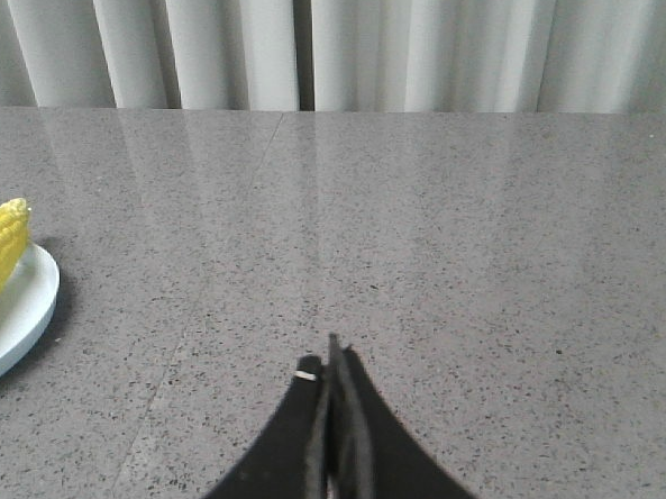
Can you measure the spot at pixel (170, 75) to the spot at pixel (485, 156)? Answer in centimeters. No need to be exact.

42 cm

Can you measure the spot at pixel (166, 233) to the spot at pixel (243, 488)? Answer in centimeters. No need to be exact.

42 cm

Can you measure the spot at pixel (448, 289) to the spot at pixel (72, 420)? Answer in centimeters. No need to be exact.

25 cm

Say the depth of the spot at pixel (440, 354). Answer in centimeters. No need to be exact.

It's roughly 34 cm from the lens.

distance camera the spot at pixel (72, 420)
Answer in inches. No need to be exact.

Its depth is about 12 in.

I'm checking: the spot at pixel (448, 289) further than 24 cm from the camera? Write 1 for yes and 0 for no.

1

